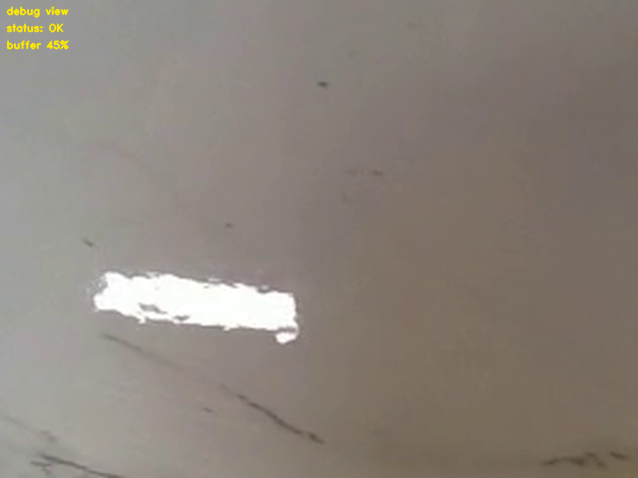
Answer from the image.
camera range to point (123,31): 8 centimeters
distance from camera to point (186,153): 9 centimeters
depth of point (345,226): 8 centimeters
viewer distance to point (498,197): 8 centimeters
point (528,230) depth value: 8 centimeters
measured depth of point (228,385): 9 centimeters
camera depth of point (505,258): 8 centimeters
